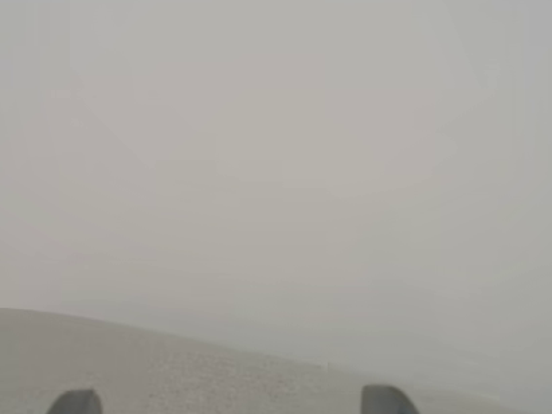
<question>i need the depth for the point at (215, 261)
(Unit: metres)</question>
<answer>0.701 m</answer>
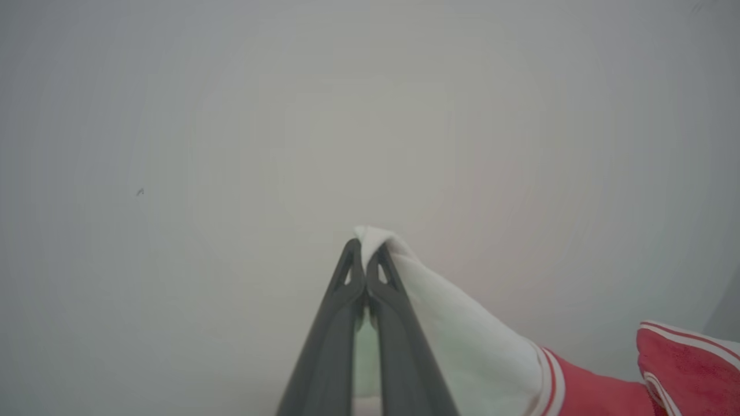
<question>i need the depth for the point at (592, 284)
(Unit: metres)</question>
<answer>0.315 m</answer>
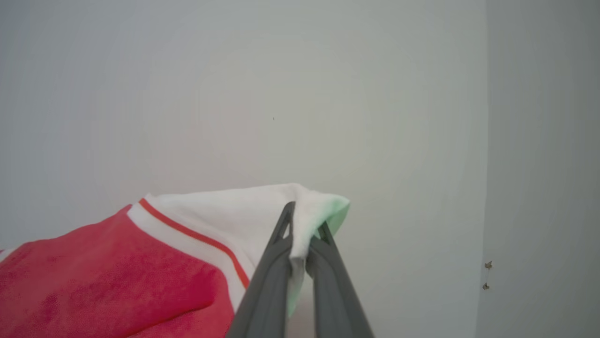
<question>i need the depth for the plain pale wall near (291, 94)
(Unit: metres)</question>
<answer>0.279 m</answer>
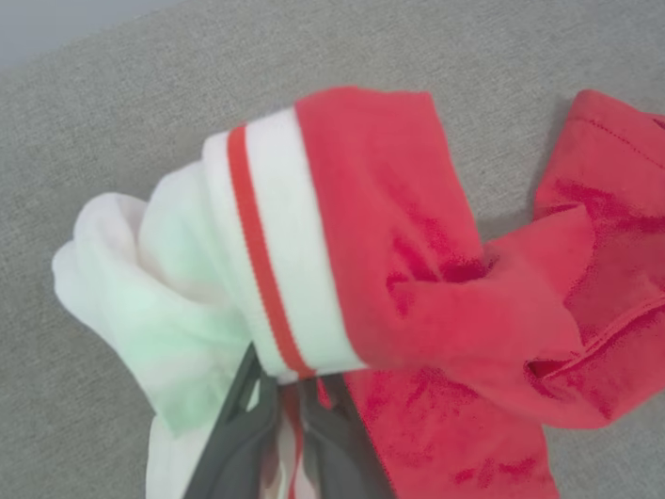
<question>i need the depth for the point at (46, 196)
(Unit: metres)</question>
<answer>0.223 m</answer>
